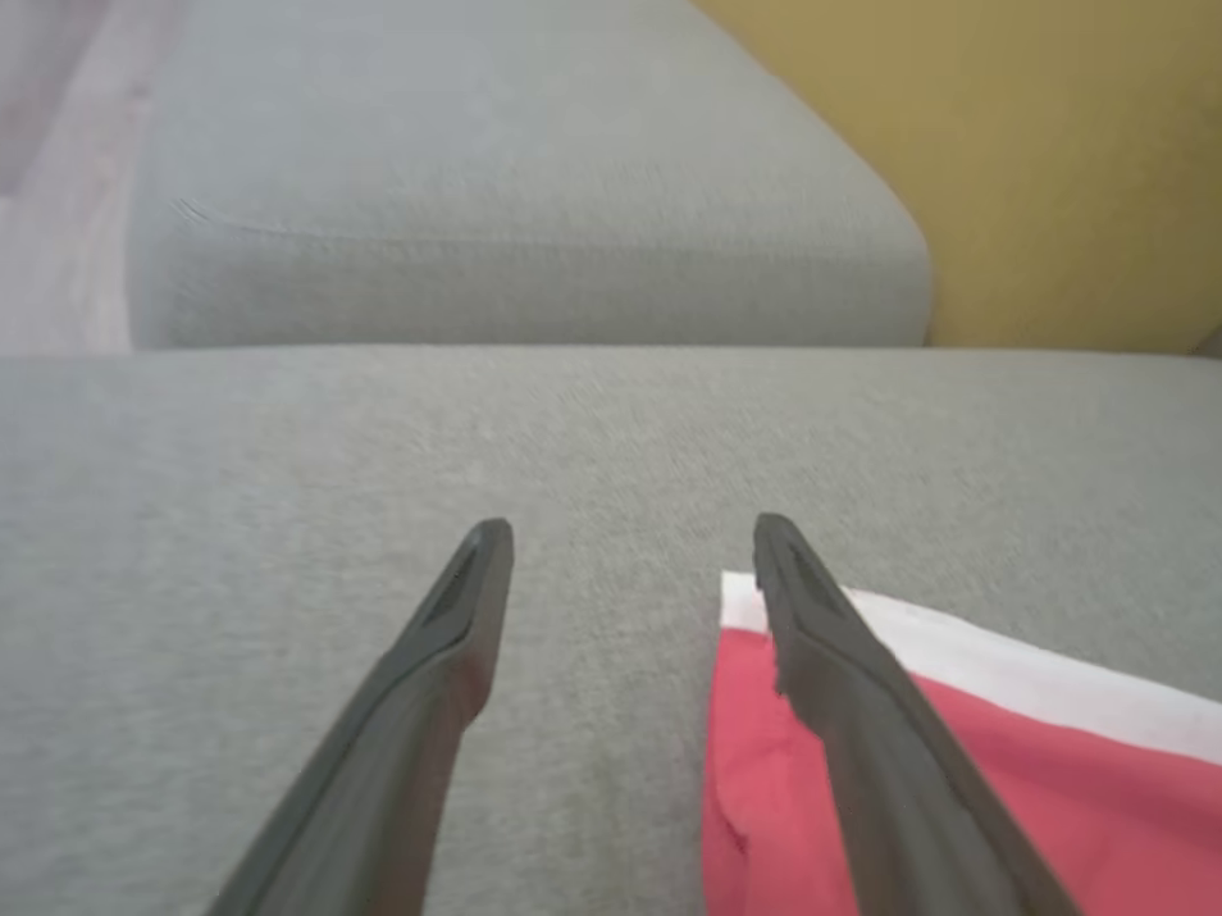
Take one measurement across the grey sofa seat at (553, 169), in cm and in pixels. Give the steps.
Real size ≈ 50.8 cm
Edge pixels: (138, 170), (868, 169)
Size in pixels = √((868 − 138)² + (170 − 169)²) = 730 px
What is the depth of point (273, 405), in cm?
18.9
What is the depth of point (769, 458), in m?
0.22
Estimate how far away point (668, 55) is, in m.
0.52
